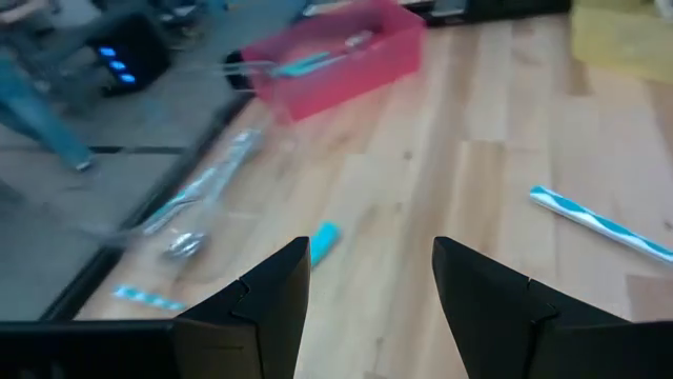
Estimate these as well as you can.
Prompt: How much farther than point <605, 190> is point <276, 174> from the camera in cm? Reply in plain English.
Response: The depth offset of point <276, 174> relative to point <605, 190> is 13.4 cm.

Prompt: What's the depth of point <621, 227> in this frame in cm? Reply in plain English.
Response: The camera's distance to point <621, 227> comes out to 26.3 cm.

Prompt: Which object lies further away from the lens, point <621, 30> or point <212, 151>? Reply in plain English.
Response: Of the two, point <621, 30> and point <212, 151>, the farther is point <212, 151>.

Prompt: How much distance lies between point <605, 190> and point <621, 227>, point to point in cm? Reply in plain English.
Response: The distance separating point <605, 190> and point <621, 227> is roughly 5.0 cm.

